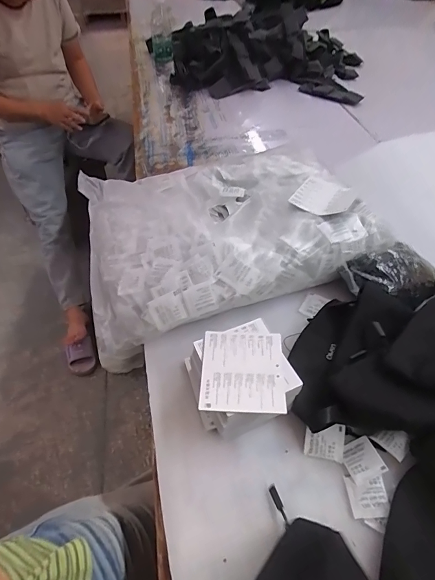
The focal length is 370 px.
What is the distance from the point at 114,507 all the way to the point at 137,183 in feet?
1.644

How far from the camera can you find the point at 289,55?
3.871ft

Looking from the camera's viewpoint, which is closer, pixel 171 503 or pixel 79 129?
pixel 171 503

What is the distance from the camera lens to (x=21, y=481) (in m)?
1.113

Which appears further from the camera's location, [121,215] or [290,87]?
[290,87]

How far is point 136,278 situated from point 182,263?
0.069 metres

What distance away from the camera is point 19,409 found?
1.271 metres

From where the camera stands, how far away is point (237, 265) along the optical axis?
0.508 meters

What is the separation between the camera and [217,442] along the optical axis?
41.8 cm

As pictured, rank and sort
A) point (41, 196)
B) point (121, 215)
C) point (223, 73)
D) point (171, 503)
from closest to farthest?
point (171, 503) → point (121, 215) → point (223, 73) → point (41, 196)

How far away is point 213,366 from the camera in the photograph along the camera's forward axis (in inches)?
16.42

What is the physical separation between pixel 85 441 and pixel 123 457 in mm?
166

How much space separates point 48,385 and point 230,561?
1160 millimetres

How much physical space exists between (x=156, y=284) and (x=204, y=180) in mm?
251

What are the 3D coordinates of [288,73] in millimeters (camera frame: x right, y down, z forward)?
(229, -698, 1194)

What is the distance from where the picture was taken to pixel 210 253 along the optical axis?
1.677 feet

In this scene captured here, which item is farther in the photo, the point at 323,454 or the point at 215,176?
the point at 215,176

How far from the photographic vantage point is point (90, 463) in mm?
1162

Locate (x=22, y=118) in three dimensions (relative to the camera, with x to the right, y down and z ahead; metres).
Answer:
(-0.694, -0.611, 1.320)

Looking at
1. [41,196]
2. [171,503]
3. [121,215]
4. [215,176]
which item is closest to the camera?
[171,503]

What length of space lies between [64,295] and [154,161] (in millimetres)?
771

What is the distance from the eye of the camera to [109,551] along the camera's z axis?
1.321 feet

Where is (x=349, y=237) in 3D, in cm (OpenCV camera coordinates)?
(19.3, -7.6, 54.2)
